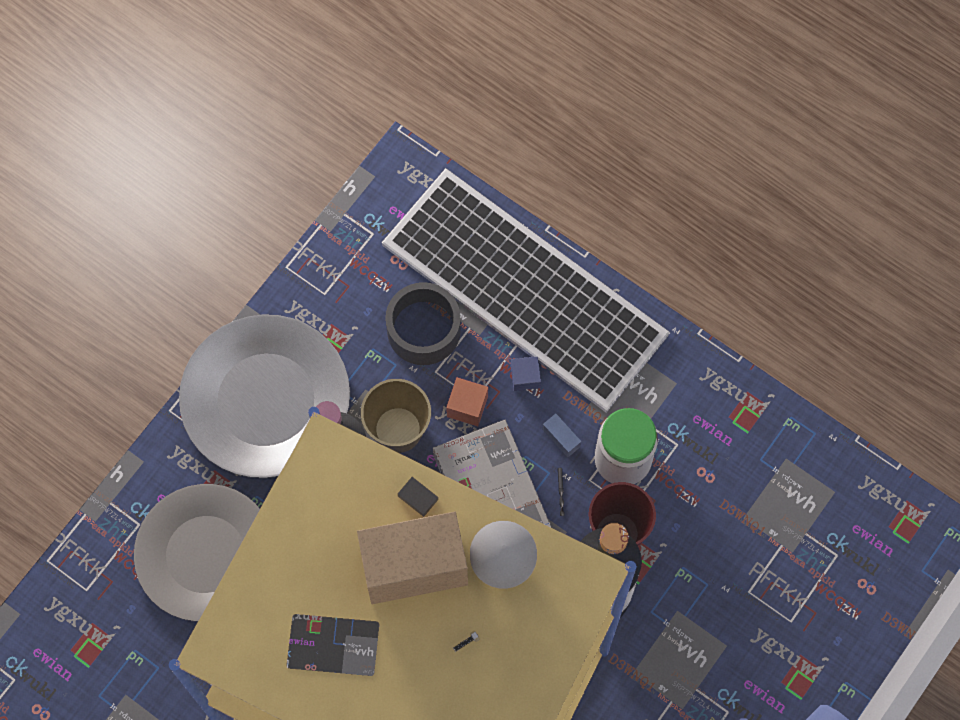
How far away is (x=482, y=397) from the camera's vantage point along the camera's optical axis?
2.609m

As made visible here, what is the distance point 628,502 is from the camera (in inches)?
100.79

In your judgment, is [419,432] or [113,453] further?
[113,453]

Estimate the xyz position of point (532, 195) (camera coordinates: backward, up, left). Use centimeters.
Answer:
(-351.5, 27.1, -8.7)

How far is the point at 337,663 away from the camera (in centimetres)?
207.7

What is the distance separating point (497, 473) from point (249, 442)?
1.021 ft

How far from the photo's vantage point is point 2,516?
334.4 centimetres

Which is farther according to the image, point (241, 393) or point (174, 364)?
point (174, 364)

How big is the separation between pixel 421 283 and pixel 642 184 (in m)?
0.958

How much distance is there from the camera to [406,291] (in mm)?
2644

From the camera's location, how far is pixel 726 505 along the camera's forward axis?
2609 mm

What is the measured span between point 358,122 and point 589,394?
1.071 m

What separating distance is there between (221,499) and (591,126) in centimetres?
121.6

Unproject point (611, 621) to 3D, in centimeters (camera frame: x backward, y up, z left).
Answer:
(-232.3, -28.5, -14.3)

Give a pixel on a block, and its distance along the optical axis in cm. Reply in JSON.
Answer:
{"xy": [417, 496], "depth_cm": 211.8}

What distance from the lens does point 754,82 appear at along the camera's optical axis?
3.579 meters

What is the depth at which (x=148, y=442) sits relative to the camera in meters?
2.633

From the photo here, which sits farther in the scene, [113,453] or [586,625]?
[113,453]
